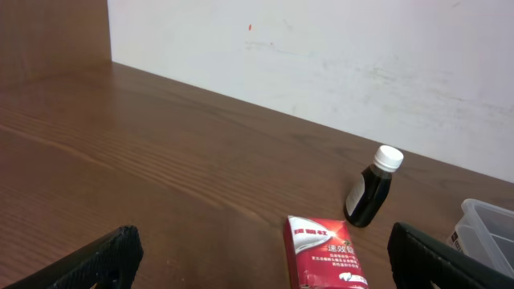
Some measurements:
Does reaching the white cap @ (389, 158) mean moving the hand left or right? Hmm, right.
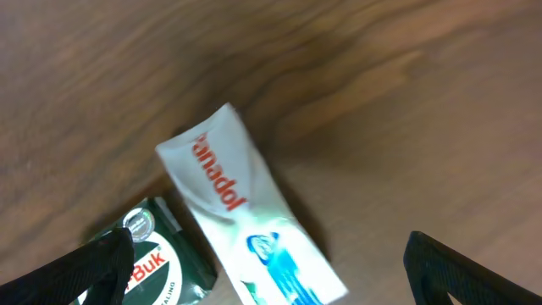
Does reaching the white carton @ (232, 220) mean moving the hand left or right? Hmm, left.
